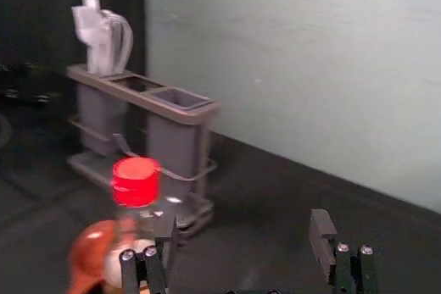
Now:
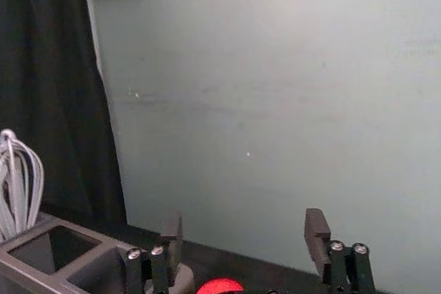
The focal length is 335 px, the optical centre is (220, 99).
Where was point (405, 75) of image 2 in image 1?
[398, 36]
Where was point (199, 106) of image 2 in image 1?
[225, 34]
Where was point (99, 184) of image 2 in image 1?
hidden
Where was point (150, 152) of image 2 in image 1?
[175, 67]
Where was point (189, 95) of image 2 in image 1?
[218, 23]
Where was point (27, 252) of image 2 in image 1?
[120, 83]
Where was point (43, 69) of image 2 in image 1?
out of view
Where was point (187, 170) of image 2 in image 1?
[204, 87]
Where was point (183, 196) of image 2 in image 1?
hidden
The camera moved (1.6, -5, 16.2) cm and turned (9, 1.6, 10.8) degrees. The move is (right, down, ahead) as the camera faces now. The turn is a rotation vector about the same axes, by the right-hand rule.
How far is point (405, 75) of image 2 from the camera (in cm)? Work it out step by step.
Match in image 1: (398, 36)
Lens distortion: small
Corrected for the turn = (398, 36) rotated by (-9, -1.6, -10.8) degrees = (373, 60)
Parallax in x = 373 − 405 = -32 px
Pixels from centre = 373 − 220 = 153 px
Depth = (focal length × move right − pixels from centre × move ahead) ÷ parallax = (335 × 1.6 − 153 × 16.2) ÷ (-32) = (536 − 2478.6) ÷ (-32) = -1942.6 ÷ (-32) = 60.7 cm
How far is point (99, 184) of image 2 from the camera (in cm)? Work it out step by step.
Match in image 1: hidden, so can't triangulate
Estimated depth ≈ 97.2 cm
